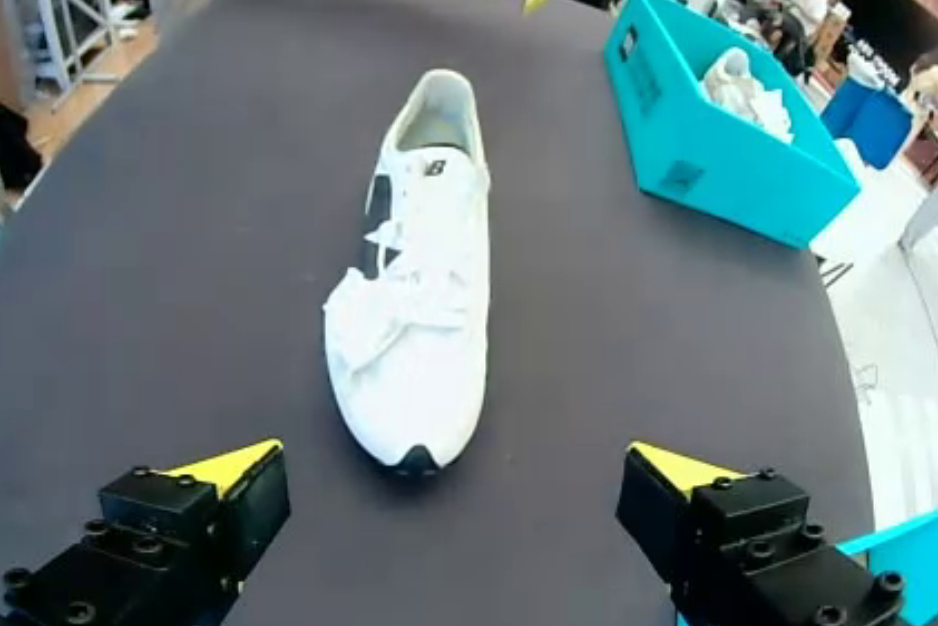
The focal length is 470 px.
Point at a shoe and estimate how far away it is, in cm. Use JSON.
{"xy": [408, 313], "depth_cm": 27.1}
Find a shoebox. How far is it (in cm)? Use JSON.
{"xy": [700, 157], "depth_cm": 45.5}
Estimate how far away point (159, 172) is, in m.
0.37
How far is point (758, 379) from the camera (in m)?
0.40
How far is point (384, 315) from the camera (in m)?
0.27
